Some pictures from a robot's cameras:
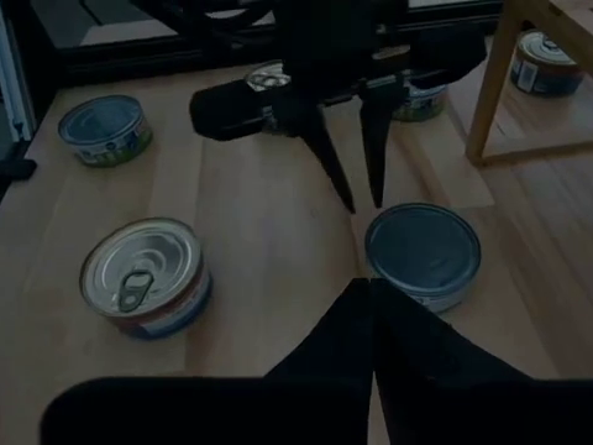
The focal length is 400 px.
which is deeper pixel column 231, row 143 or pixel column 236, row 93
Pixel column 231, row 143
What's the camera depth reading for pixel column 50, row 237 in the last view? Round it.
38 centimetres
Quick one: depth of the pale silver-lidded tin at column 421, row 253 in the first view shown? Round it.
29 centimetres
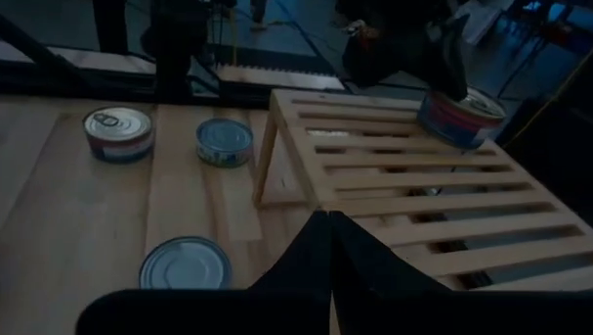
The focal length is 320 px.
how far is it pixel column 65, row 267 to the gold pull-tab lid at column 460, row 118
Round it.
42 centimetres
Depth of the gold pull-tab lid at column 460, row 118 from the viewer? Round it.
32 centimetres
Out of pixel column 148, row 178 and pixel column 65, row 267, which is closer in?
Pixel column 65, row 267
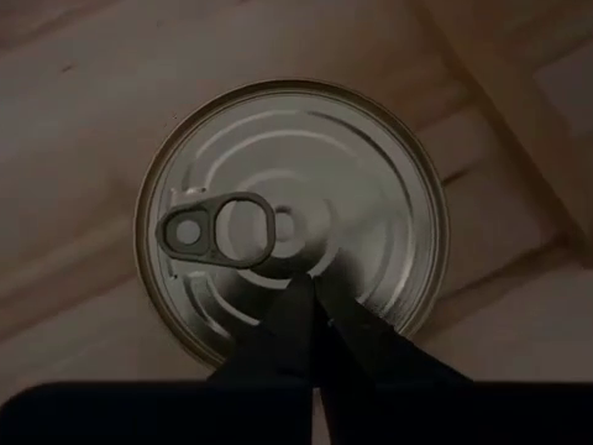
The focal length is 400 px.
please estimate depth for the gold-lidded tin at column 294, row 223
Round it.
12 centimetres
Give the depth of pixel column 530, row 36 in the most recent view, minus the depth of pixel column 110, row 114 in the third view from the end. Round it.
-30 centimetres
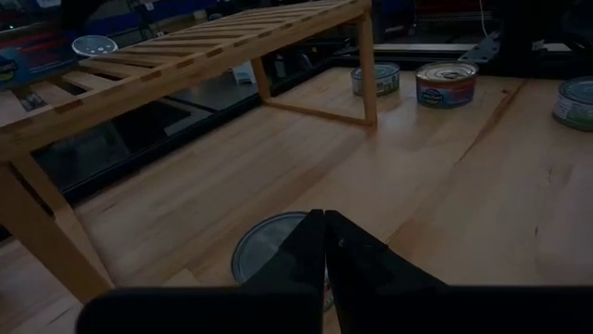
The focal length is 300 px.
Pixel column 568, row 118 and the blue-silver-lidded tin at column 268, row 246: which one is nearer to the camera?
The blue-silver-lidded tin at column 268, row 246
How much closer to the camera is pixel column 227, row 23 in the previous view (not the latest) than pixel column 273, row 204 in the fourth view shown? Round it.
19 centimetres
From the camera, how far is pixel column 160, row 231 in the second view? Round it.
37 centimetres
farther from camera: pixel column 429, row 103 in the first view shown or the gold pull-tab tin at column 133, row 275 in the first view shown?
Pixel column 429, row 103 in the first view shown
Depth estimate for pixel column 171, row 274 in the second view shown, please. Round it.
30 centimetres
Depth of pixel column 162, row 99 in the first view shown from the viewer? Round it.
51 centimetres
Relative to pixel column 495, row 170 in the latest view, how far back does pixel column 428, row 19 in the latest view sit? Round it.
344 centimetres
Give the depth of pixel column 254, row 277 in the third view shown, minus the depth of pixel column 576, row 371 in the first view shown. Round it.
-13 centimetres
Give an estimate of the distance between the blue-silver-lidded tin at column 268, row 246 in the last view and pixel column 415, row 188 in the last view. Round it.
16 centimetres
